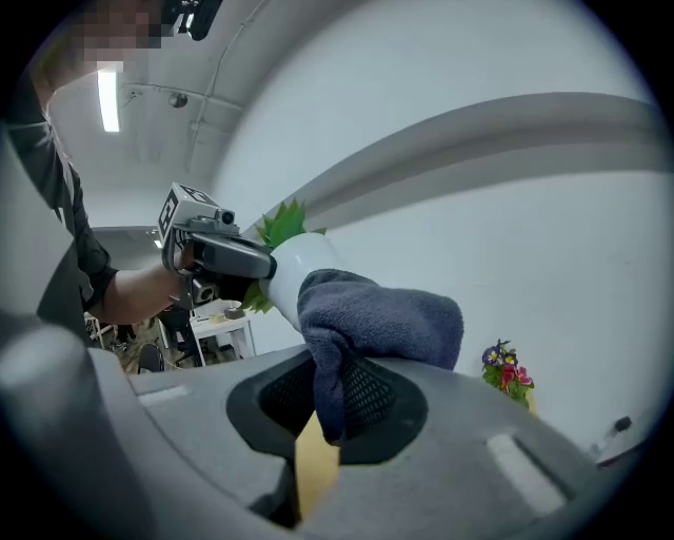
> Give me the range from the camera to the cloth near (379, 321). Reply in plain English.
The estimated depth of the cloth near (379, 321) from the camera is 7.4 centimetres.
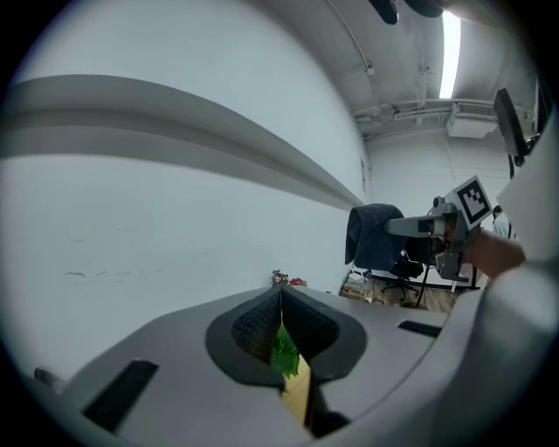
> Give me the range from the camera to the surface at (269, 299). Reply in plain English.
The estimated depth of the surface at (269, 299) from the camera is 8.6 centimetres.
